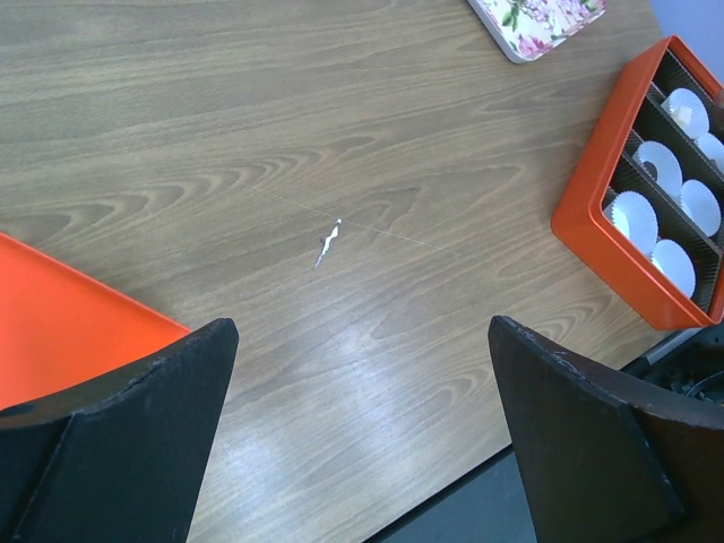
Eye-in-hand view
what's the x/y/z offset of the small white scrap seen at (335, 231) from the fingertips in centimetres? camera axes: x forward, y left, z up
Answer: (22.4, 2.4, 5.4)
